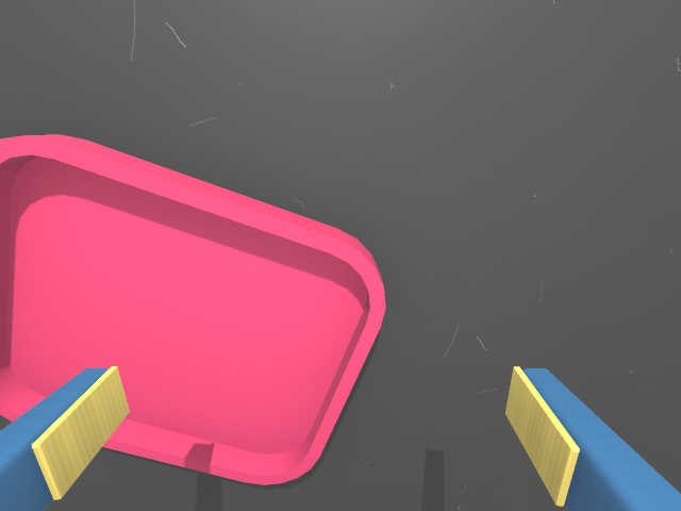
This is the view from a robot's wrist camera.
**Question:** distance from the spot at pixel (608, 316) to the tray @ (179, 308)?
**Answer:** Roughly 20.0 cm.

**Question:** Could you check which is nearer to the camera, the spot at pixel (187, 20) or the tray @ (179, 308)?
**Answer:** The spot at pixel (187, 20).

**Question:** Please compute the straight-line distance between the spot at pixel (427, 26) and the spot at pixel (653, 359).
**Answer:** Roughly 18.9 cm.

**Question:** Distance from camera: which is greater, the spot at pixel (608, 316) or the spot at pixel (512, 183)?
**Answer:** The spot at pixel (608, 316).

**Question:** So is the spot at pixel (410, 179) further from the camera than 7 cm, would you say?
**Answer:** Yes.

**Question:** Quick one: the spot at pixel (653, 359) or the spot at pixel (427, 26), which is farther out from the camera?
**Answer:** The spot at pixel (653, 359).

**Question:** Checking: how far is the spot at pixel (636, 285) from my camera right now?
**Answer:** Roughly 15.7 cm.

